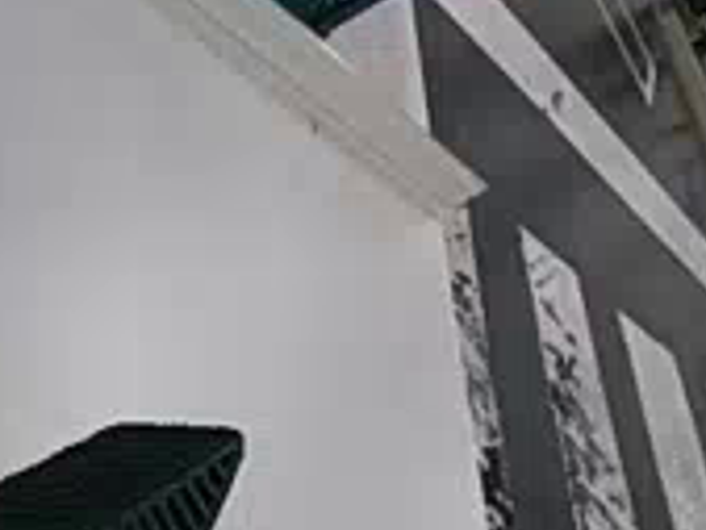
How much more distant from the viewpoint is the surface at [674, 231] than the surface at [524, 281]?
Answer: 6.7 ft
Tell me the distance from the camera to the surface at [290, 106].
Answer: 1.9 ft
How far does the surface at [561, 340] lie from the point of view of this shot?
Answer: 9.2 ft
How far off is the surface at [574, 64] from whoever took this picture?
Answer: 14.9 ft
